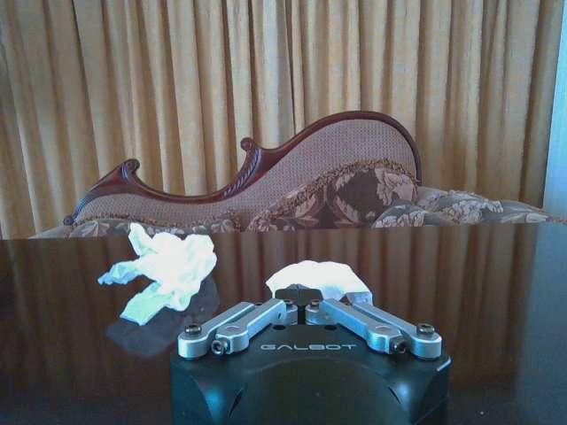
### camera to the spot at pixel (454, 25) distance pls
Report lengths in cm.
202.8

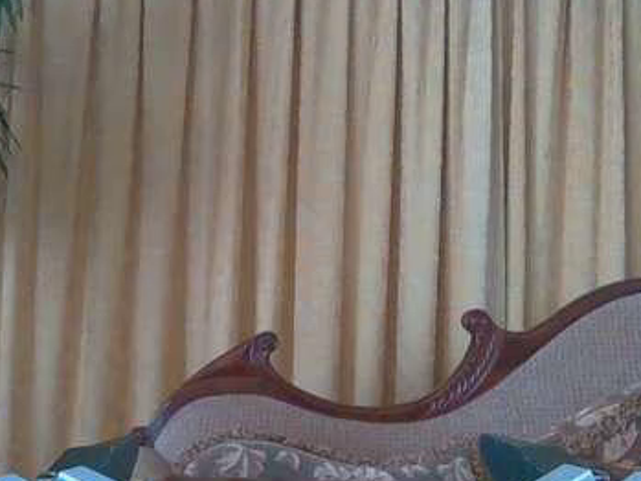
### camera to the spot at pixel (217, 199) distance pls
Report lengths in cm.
239.3

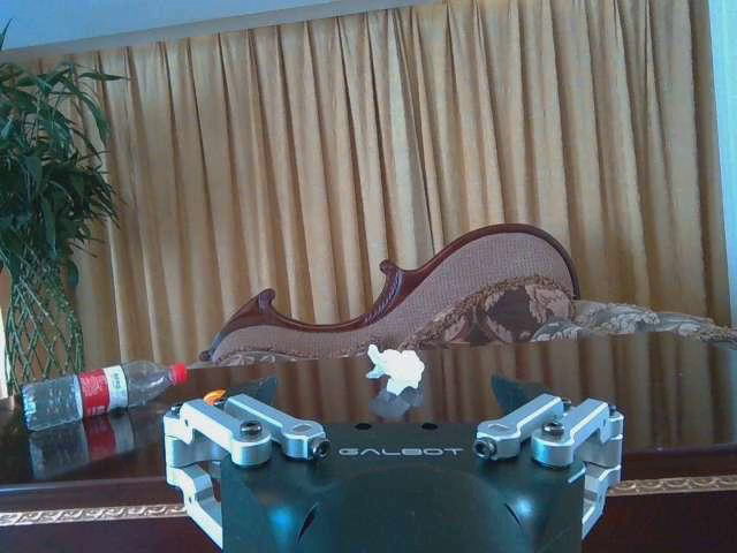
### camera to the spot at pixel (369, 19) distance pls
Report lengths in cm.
245.4

